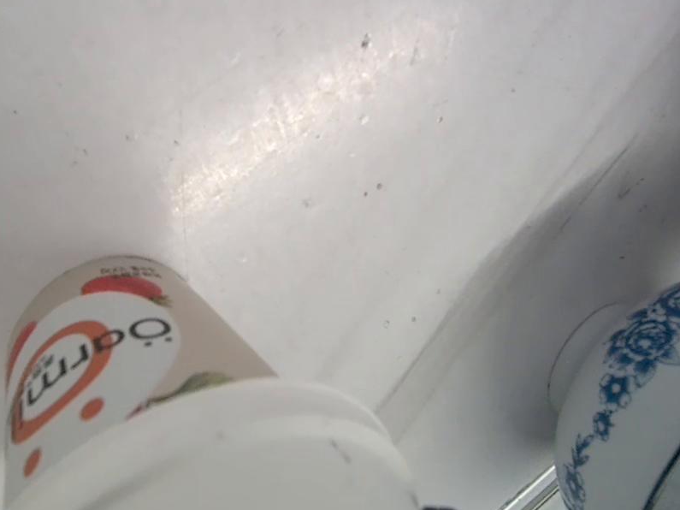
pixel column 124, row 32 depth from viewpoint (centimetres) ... 10.0
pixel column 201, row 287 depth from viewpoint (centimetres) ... 13.7
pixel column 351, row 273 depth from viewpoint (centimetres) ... 16.5
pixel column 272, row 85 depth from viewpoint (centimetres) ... 12.5
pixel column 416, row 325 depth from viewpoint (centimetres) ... 19.2
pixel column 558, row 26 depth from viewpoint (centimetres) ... 17.2
